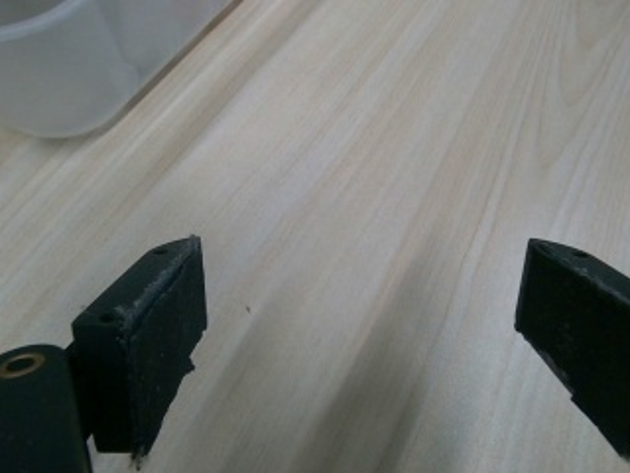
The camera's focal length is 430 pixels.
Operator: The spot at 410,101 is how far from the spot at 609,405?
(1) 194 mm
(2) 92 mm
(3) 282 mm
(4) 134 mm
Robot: (4) 134 mm
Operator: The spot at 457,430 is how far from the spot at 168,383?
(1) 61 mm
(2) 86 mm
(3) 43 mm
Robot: (2) 86 mm
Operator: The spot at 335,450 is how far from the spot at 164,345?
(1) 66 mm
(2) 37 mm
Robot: (1) 66 mm
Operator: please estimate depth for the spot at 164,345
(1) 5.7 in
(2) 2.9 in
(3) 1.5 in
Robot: (2) 2.9 in
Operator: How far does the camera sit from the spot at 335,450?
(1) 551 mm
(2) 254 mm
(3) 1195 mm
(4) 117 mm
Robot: (4) 117 mm
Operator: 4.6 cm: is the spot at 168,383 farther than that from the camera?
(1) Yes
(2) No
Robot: (1) Yes
